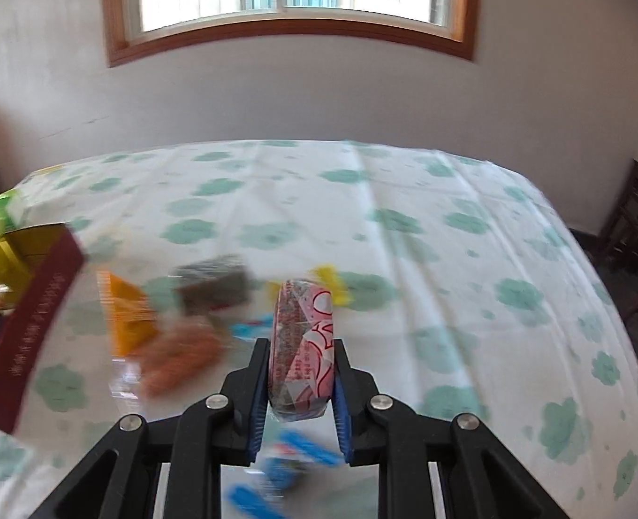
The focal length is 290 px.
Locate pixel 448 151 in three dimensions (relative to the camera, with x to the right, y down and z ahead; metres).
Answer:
(0.579, -0.481, 1.127)

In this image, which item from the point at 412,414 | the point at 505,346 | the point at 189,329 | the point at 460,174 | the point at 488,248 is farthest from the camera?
the point at 460,174

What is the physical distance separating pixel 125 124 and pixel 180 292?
131.6 cm

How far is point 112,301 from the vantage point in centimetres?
16.6

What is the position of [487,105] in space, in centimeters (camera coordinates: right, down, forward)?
(74.1, -66.4, 96.2)

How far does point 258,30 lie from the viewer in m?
0.807

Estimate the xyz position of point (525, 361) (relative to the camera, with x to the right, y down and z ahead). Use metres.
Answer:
(0.188, 0.089, 0.199)

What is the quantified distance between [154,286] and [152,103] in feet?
3.836

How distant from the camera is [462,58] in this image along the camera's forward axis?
2.746 ft

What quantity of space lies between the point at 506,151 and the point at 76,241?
1529 mm

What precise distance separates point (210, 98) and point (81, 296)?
41.56 inches

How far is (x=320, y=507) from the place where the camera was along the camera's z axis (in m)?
0.124

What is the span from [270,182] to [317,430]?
31.5cm

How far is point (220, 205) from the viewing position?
338 millimetres

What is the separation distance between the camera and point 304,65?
3.012ft

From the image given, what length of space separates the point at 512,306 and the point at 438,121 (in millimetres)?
1062

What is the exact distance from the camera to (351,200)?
14.02 inches

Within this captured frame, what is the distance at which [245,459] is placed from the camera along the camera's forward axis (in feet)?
0.200

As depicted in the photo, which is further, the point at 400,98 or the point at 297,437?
the point at 400,98

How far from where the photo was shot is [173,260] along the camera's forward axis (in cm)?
26.7

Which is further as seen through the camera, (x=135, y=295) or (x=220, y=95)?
(x=220, y=95)

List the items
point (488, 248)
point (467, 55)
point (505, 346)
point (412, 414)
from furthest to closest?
point (467, 55)
point (488, 248)
point (505, 346)
point (412, 414)

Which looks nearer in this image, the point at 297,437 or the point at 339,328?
the point at 297,437
